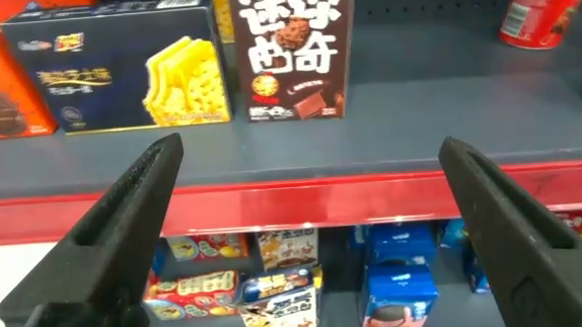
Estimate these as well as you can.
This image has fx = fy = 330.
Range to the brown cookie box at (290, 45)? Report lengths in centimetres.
25.9 centimetres
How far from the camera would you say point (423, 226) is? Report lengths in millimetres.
551 millimetres
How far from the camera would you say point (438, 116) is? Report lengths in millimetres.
308 millimetres
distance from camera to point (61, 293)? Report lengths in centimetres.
6.4 centimetres
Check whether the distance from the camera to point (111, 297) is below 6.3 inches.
Yes
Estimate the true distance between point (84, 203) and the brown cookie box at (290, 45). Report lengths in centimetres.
20.1 centimetres
